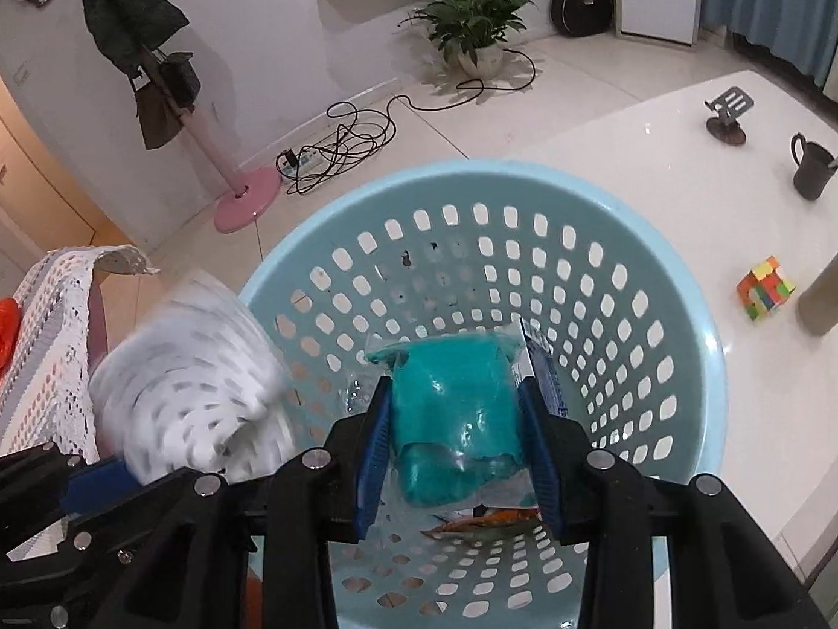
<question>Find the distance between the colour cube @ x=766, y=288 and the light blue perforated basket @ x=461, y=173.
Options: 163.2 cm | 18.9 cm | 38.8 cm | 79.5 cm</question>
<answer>38.8 cm</answer>
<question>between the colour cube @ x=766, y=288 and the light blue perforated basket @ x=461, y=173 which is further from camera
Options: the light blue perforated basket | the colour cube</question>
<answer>the colour cube</answer>
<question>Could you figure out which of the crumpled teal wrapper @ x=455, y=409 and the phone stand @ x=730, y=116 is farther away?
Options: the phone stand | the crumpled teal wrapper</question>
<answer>the phone stand</answer>
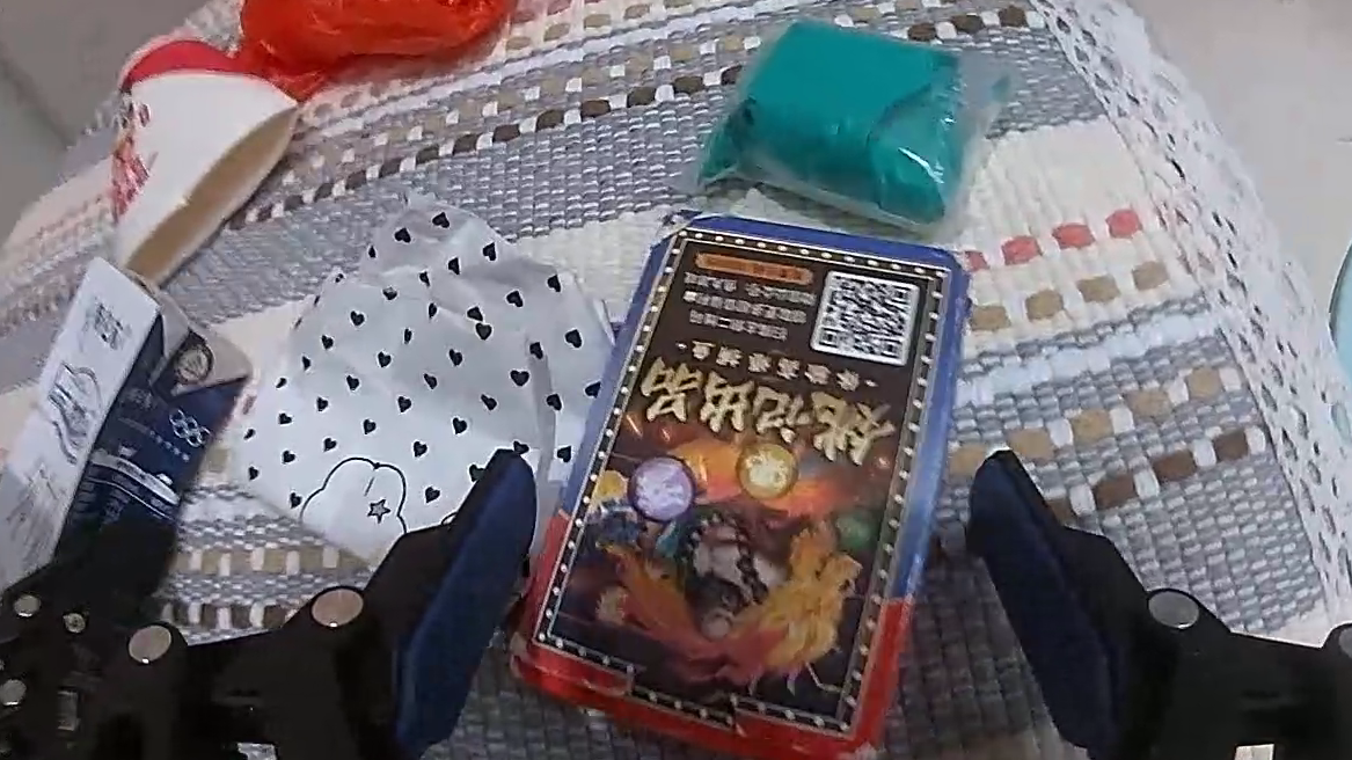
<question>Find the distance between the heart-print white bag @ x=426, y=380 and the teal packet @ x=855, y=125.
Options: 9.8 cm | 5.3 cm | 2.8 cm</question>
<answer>9.8 cm</answer>
